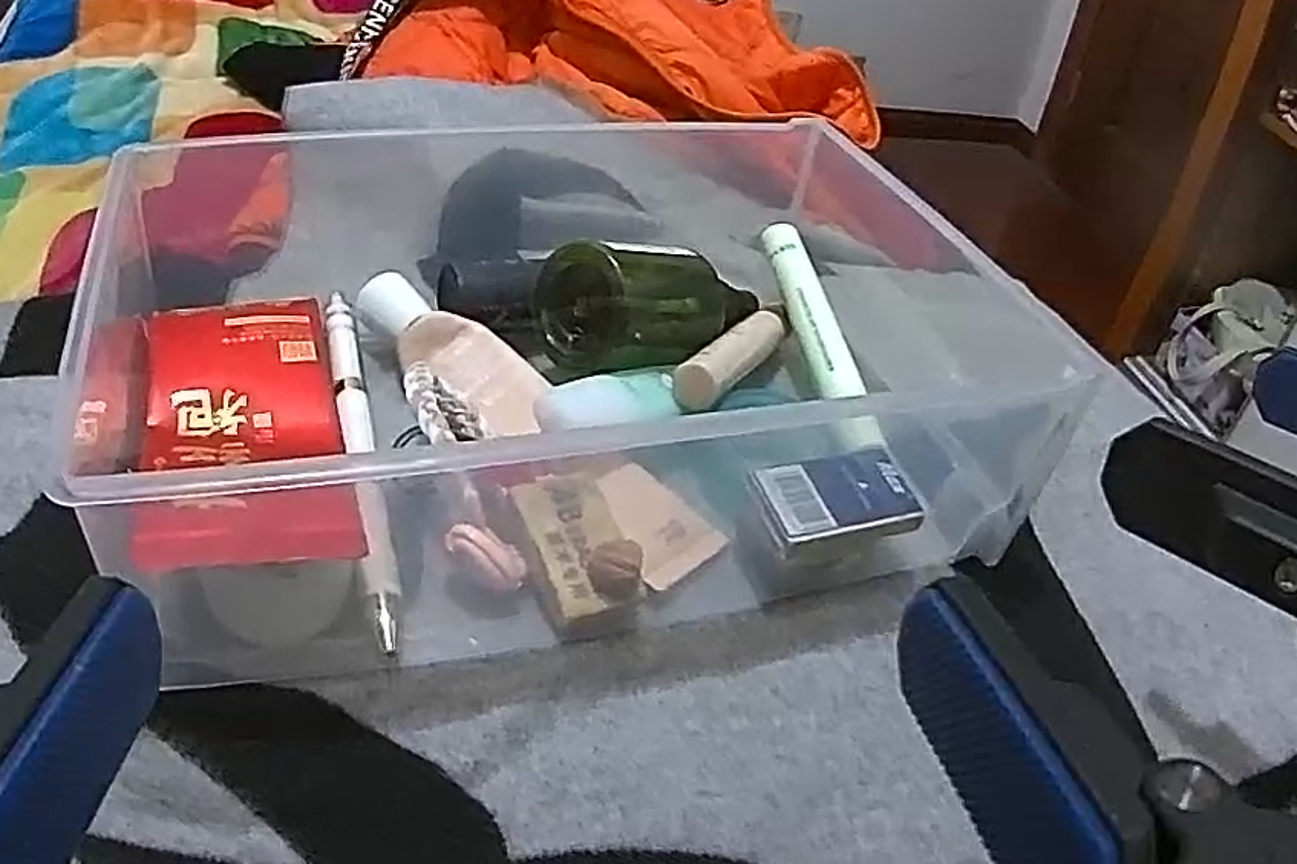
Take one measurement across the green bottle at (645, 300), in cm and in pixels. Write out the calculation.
Real size ≈ 3.7 cm
Endpoints: (639, 246), (652, 364)
Apparent size = √((652 − 639)² + (364 − 246)²) = 119 px
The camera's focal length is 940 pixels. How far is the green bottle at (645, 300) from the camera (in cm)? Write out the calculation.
Distance = focal length × real size ÷ apparent size = 940 × 3.7 ÷ 119 = 29.2 cm
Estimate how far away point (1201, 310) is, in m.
1.327
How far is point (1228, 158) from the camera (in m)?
1.181
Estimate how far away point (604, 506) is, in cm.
19.4
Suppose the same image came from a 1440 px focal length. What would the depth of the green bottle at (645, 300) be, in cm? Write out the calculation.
Distance = focal length × real size ÷ apparent size = 1440 × 3.7 ÷ 119 = 44.8 cm
